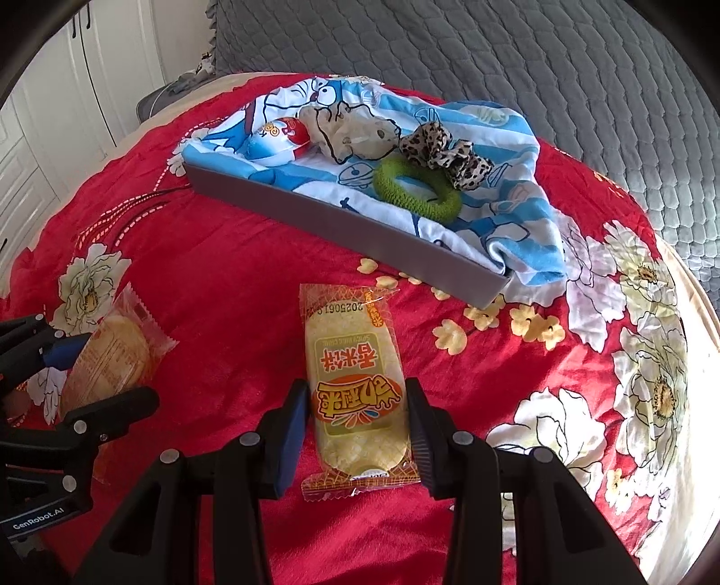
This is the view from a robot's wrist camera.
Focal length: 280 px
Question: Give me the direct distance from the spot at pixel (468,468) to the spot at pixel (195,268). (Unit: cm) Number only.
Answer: 21.2

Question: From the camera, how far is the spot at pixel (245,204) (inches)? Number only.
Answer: 8.2

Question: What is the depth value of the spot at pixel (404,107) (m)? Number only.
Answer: 0.258

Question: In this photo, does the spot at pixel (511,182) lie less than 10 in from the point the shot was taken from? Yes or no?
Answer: Yes

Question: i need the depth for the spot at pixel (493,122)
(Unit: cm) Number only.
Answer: 21.8

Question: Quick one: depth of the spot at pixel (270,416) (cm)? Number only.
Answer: 9.1

